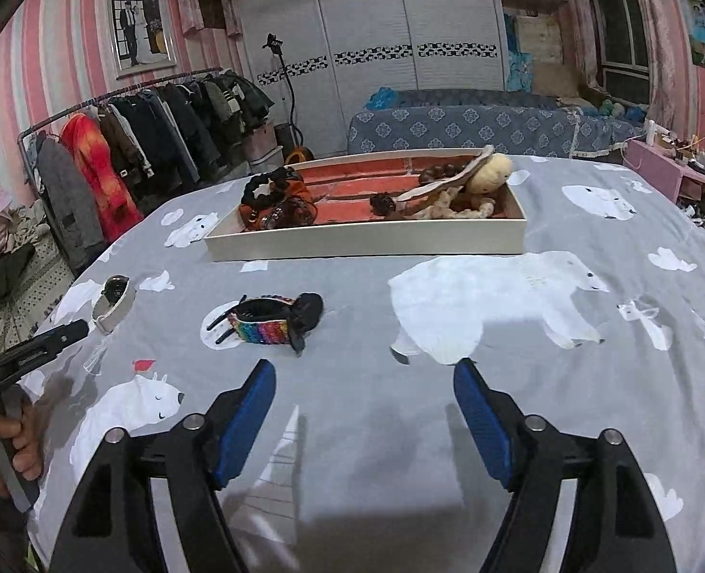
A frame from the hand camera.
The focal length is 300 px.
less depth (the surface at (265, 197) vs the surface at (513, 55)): surface at (265, 197)
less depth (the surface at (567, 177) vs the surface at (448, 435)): surface at (448, 435)
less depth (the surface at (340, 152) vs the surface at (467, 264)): surface at (467, 264)
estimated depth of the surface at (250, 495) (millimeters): 119
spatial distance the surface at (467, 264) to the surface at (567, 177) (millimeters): 280
